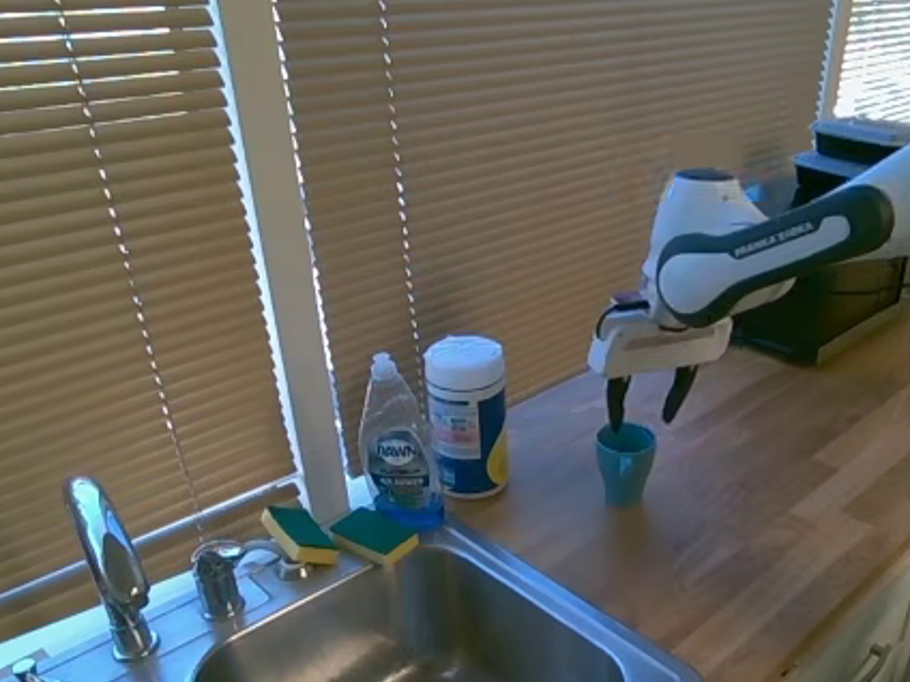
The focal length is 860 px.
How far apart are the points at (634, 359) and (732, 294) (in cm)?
22.3
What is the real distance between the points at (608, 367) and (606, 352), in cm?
2.2
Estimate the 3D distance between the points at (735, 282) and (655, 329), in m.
0.207
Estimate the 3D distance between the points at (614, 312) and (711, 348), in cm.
17.1
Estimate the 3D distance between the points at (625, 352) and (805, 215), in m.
0.312
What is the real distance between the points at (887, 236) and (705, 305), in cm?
18.6
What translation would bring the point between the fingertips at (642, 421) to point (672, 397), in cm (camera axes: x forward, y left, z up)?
-0.4, -4.0, 3.2
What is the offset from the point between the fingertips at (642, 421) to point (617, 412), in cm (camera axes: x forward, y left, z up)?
-4.7, 3.9, 1.0
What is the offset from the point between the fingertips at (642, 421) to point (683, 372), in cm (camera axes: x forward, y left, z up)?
-3.5, -4.9, 6.4
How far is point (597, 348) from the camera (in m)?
1.055
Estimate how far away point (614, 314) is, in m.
1.035
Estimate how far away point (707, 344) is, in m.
1.119
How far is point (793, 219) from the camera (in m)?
0.806
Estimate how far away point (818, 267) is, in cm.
80.7
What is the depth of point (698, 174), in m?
0.960
